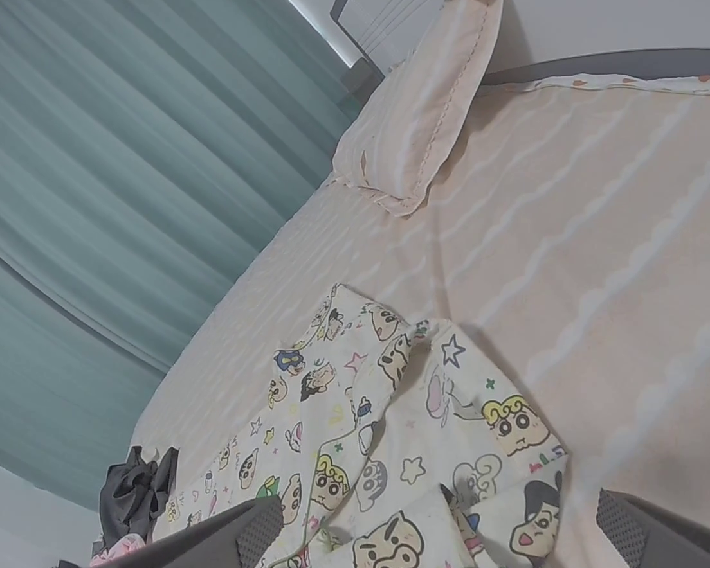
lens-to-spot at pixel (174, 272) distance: 160.3 centimetres.
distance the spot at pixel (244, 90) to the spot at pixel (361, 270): 138.2 centimetres.
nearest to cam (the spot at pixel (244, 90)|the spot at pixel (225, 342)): The spot at pixel (225, 342).
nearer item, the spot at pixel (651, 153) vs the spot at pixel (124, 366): The spot at pixel (651, 153).
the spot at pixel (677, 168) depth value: 20.2 centimetres.
